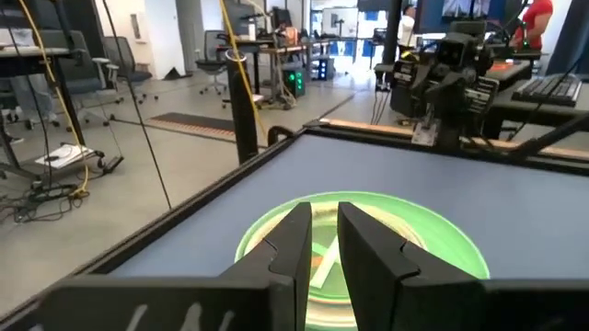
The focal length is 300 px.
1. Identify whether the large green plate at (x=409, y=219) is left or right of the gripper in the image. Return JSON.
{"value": "right"}
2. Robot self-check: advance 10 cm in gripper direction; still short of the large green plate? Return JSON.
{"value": true}
